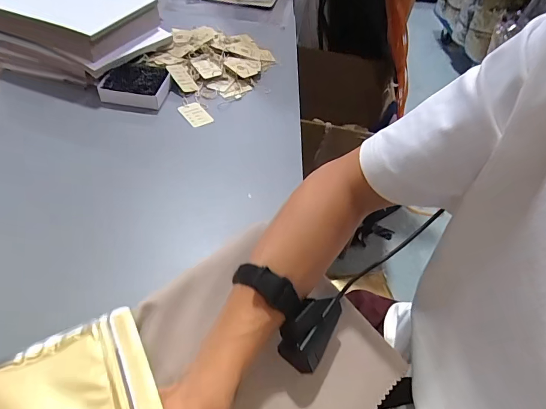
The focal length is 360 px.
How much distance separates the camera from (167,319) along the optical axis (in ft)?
1.13

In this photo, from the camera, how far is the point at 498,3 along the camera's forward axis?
6.387 feet

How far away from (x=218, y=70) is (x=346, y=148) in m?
0.40

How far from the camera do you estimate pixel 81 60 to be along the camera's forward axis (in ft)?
1.98

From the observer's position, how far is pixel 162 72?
2.150ft

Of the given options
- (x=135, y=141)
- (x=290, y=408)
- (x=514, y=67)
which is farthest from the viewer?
(x=135, y=141)

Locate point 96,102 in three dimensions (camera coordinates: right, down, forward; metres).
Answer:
(-0.305, -0.175, 0.605)

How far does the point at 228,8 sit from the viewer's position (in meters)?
0.94

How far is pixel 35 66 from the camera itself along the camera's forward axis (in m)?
0.64

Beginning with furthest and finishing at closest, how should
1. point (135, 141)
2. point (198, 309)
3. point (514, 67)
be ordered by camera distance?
1. point (135, 141)
2. point (198, 309)
3. point (514, 67)

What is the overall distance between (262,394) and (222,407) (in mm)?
65

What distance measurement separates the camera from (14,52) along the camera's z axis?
2.085 feet

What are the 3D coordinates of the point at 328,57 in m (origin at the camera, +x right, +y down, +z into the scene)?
(0.190, -0.516, 1.295)

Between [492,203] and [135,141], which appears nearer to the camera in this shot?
[492,203]

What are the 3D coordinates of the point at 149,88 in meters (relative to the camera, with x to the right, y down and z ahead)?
(-0.216, -0.202, 0.618)

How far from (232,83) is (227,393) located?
22.23 inches

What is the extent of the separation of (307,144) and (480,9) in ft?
5.57

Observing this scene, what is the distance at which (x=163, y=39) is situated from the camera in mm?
712

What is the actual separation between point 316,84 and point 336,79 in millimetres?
73

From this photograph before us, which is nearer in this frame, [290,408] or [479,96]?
[479,96]

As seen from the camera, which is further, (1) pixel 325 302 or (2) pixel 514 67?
(1) pixel 325 302

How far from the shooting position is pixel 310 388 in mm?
337

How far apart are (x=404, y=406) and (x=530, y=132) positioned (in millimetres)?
287
